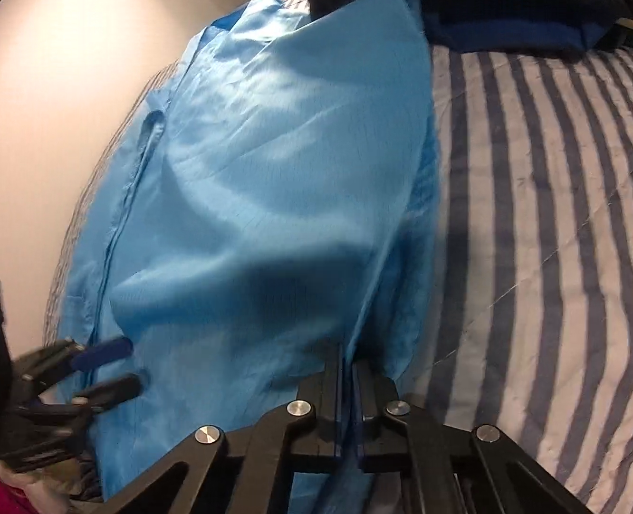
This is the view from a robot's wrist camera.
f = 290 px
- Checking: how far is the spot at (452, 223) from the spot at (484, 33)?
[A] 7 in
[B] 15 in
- [A]
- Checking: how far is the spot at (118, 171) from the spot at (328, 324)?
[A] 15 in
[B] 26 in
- [A]
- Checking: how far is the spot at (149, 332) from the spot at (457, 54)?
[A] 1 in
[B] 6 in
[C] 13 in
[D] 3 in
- [C]
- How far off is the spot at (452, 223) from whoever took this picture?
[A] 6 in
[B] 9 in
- [A]
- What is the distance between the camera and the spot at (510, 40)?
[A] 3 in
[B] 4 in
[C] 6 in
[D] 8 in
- [C]
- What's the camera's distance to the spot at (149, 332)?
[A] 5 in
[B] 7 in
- [B]
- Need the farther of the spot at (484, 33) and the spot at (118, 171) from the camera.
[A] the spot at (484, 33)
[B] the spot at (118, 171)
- [B]
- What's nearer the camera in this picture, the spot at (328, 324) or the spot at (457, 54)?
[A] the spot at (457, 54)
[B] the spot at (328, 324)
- [B]
